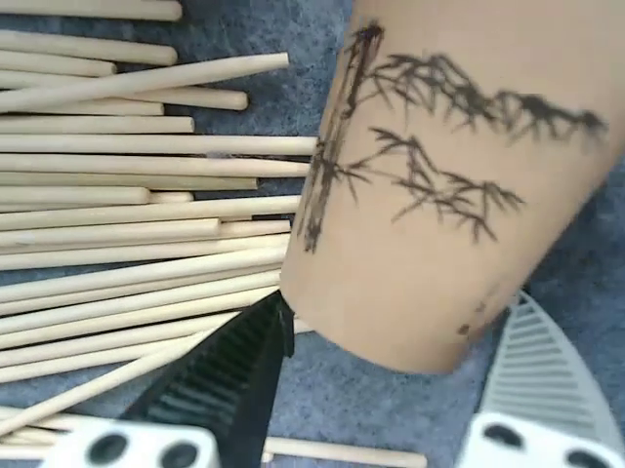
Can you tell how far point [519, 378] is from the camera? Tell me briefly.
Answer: Estimated at 3.5 in.
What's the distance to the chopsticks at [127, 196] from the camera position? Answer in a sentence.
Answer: It's 5.4 in away.
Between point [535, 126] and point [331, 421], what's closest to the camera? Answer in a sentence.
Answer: That's point [535, 126].
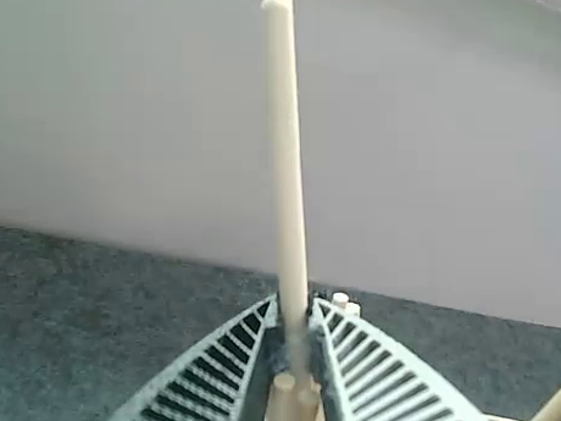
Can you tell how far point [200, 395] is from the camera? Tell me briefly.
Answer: Estimated at 3.8 in.
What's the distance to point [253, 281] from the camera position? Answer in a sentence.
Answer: It's 15.2 in away.
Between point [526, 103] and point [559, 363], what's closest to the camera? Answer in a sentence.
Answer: That's point [526, 103].
